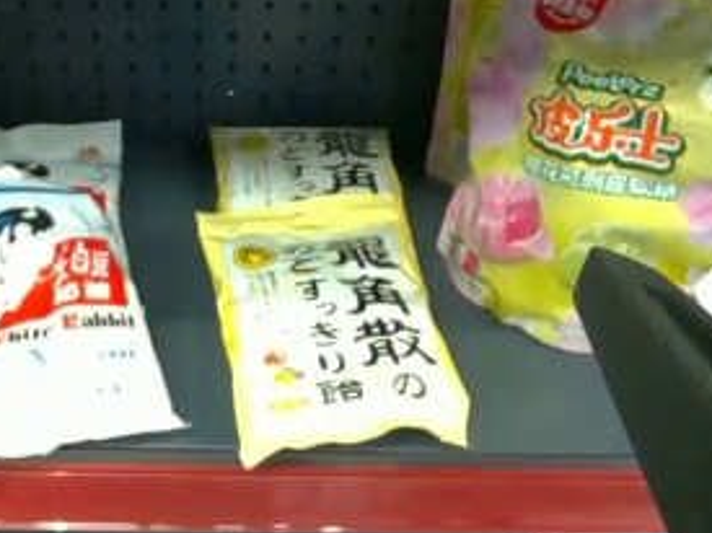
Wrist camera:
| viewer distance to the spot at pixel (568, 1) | 50 cm |
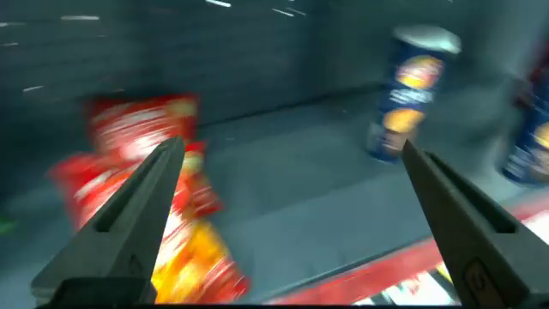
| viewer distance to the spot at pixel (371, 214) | 40 cm |
